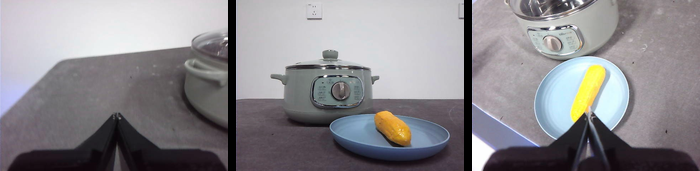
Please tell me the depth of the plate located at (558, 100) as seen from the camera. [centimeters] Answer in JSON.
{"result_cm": 36}
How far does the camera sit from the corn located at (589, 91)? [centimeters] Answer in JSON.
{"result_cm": 32}
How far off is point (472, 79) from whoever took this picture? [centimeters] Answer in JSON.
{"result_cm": 46}
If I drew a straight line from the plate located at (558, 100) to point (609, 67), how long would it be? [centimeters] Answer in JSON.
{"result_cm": 14}
